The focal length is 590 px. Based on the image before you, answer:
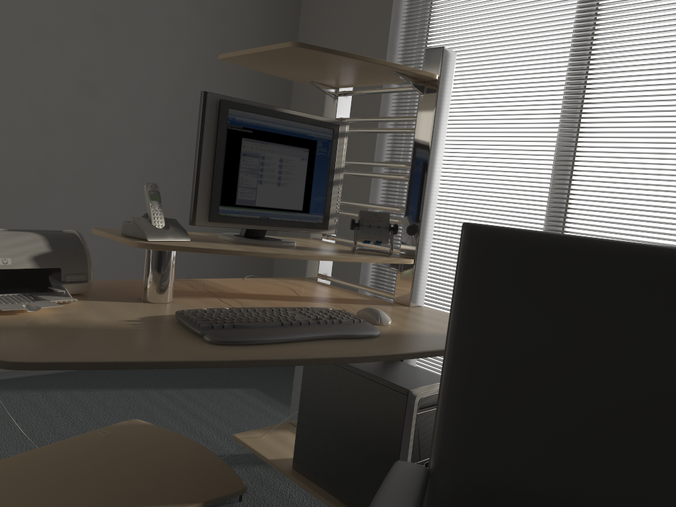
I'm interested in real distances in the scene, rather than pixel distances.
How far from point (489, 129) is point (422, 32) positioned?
65cm

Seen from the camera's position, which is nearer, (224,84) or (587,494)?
(587,494)

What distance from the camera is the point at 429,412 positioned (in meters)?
1.66

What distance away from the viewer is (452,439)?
0.80m

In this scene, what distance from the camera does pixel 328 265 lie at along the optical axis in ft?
7.49

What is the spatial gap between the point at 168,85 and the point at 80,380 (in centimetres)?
162

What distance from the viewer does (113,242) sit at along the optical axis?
10.2 feet

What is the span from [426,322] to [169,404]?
159 cm

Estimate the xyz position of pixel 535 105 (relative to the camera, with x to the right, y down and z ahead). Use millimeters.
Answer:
(888, -662, 2628)

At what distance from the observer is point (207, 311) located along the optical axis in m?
1.38

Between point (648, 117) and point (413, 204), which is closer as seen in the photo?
point (413, 204)

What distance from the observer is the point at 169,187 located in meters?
3.29

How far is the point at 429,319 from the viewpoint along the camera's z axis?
1.73 metres

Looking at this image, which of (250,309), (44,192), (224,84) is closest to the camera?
(250,309)

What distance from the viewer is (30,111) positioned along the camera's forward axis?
2.76 metres

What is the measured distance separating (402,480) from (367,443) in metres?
1.11

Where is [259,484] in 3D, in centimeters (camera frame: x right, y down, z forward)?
(-28, 83, 211)

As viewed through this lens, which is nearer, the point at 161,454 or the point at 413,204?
the point at 161,454

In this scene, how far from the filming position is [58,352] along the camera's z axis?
104 cm

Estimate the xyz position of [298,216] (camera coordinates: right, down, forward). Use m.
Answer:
(-0.13, -0.12, 1.86)

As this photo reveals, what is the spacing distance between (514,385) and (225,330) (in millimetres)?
668

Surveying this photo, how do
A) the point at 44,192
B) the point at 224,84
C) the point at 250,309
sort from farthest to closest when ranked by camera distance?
the point at 224,84
the point at 44,192
the point at 250,309

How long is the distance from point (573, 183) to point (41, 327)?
2.21m
